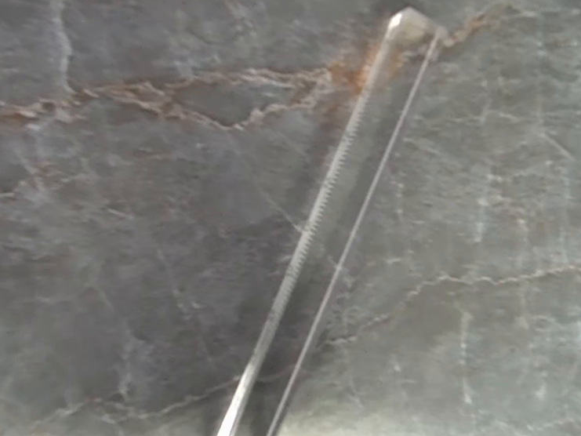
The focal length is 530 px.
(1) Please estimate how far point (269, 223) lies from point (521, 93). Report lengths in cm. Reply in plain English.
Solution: The direct distance between point (269, 223) and point (521, 93) works out to 6.5 cm.
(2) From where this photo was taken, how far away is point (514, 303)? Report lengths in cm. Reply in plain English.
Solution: Looking through the camera, point (514, 303) is about 13.0 cm away.
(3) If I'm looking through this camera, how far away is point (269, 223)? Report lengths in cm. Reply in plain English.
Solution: Measured from the camera, point (269, 223) is 11.6 cm away.
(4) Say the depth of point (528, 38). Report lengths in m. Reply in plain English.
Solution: Looking through the camera, point (528, 38) is about 0.123 m away.
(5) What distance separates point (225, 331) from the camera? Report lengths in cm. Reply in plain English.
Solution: Point (225, 331) sits 11.7 cm from the camera.
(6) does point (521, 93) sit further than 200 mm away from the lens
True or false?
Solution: False.
